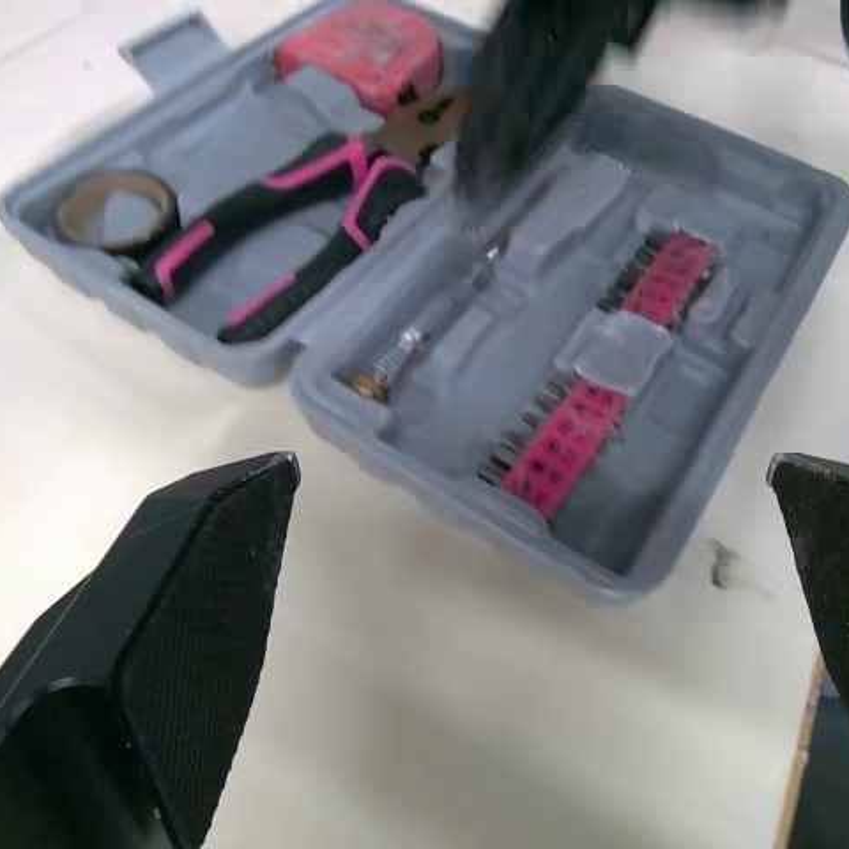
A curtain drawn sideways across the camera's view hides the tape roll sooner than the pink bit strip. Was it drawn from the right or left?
left
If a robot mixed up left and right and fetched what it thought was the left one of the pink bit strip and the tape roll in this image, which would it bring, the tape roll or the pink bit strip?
the pink bit strip
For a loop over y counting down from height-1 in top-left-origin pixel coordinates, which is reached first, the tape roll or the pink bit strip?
the pink bit strip
